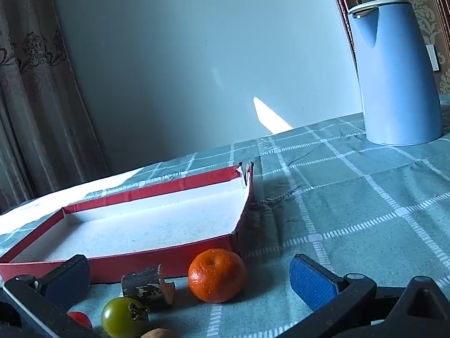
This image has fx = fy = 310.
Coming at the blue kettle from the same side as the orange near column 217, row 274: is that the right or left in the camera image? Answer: left
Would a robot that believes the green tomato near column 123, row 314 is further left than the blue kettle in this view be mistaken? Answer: no
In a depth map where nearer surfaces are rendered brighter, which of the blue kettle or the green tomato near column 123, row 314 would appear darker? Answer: the blue kettle
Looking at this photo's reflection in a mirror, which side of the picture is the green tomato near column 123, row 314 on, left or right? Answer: right
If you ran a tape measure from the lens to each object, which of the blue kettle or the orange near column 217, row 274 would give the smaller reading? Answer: the orange
